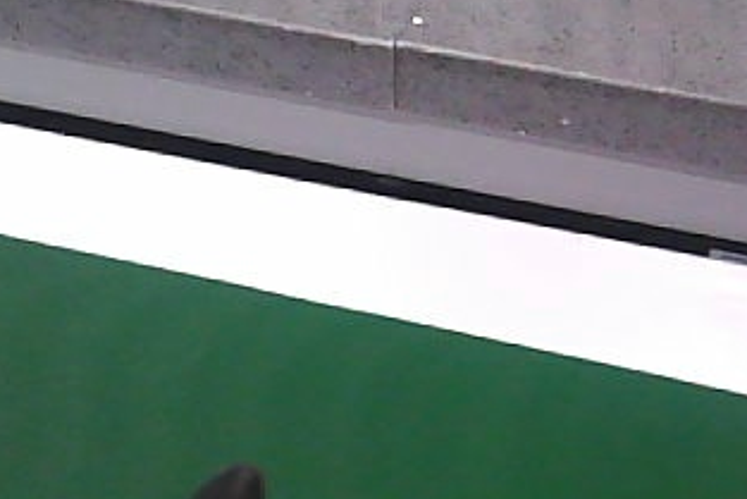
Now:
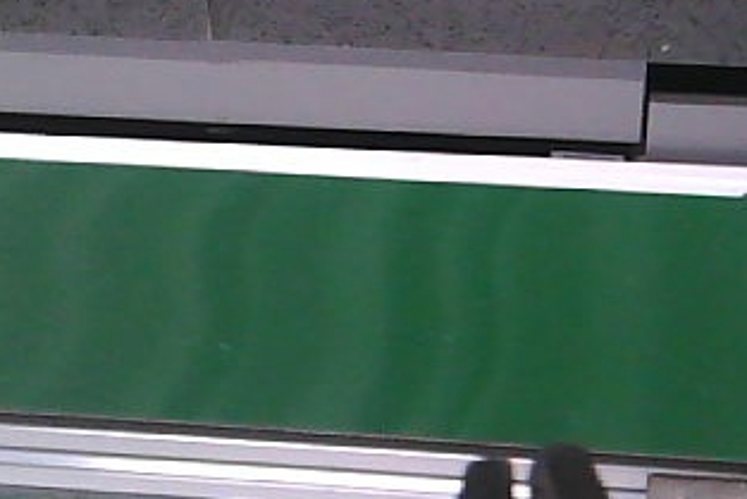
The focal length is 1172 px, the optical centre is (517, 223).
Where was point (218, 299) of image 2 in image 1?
out of view
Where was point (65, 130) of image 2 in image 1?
[246, 163]
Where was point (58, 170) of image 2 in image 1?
[247, 300]
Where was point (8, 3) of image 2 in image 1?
[206, 50]
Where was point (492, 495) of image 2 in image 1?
on the gripper
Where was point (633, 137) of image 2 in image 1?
out of view
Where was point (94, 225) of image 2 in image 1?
[278, 382]
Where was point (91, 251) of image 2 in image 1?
[275, 419]
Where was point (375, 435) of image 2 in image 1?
out of view
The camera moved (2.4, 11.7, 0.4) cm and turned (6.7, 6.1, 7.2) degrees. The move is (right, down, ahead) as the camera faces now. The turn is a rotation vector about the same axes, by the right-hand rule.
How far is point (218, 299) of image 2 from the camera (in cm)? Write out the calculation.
Match in image 1: out of view, so can't triangulate
Depth ≈ 35.4 cm
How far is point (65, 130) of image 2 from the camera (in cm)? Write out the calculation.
Match in image 1: (246, 163)
Lens distortion: small
Without the rotation = (246, 163) rotated by (-6.7, -6.1, -7.2) degrees = (113, 344)
Disparity in y = 344 - 130 = 214 px
Pixels from centre = 344 - 223 = 121 px
Depth = (focal length × move down - pixels from centre × move ahead) / disparity = (1172 × 11.7 - 121 × 0.4) / 214 = (13712.4 - 48.4) / 214 = 13664 / 214 = 63.9 cm
